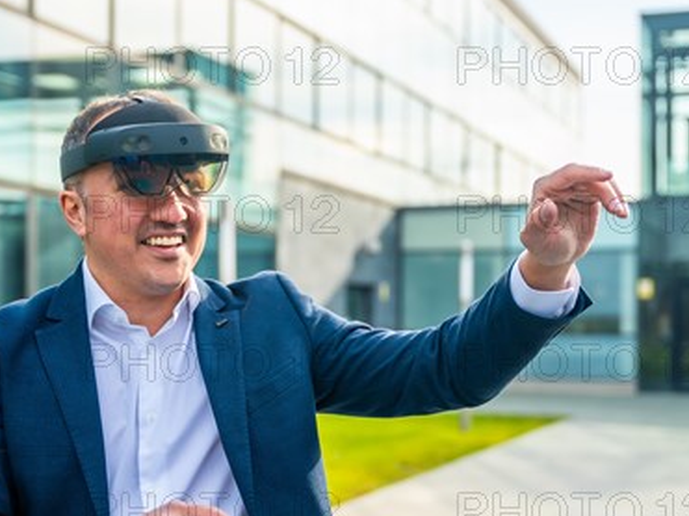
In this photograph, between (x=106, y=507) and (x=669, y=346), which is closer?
(x=106, y=507)

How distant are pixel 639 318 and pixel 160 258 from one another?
2404 centimetres

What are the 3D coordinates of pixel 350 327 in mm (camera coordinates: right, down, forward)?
(11, 140, 2306)

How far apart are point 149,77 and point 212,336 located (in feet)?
47.7

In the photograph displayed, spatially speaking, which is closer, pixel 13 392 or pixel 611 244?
pixel 13 392

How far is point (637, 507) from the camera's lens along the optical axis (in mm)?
10324

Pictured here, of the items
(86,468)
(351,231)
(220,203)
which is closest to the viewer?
(86,468)

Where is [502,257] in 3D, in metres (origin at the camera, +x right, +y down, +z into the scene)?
(3.65, -0.02, 26.90)

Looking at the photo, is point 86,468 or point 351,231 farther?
point 351,231

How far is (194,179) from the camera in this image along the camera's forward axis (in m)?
2.13

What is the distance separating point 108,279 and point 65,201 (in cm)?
18

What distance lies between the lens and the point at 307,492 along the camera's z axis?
2.12m

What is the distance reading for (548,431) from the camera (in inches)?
664

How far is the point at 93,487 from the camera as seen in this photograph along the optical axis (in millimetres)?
1984

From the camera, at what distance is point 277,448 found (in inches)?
83.0

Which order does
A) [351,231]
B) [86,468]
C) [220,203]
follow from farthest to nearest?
[351,231], [220,203], [86,468]

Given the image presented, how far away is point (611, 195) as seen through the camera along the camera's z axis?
6.19 feet

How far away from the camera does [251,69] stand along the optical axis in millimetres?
19677

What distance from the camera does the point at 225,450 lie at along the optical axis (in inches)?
81.2

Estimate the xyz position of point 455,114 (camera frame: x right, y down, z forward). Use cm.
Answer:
(299, -387, 3117)

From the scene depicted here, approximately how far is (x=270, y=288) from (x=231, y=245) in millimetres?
10576

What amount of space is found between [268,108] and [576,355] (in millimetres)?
9838

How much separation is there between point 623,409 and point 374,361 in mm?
19908
